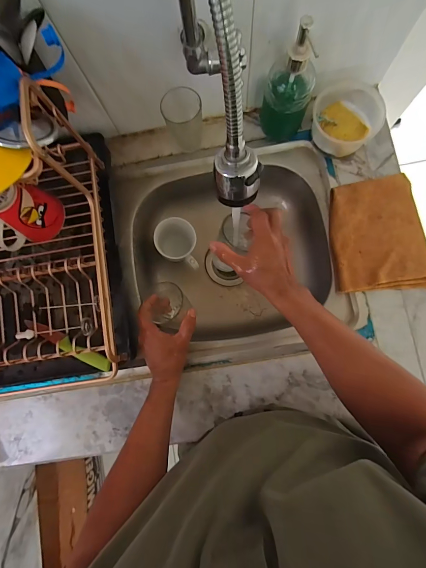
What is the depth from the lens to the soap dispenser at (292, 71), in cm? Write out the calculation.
Opposite edges: (309, 16), (274, 141)
Physical size parallel to the image plane ≈ 20.7 cm
Size in pixels = √((309 - 274)² + (141 - 16)²) = 130 px
Focal length ≈ 290 px
Distance from the camera = focal length × physical size / size in pixels = 290 × 20.7 / 130 = 46.2 cm
